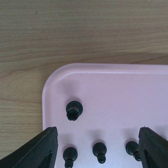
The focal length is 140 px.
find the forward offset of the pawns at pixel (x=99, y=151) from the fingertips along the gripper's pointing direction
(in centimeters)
3.0 cm
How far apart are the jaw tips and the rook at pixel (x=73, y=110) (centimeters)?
3.8 cm
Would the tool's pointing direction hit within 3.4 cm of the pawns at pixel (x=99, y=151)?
no
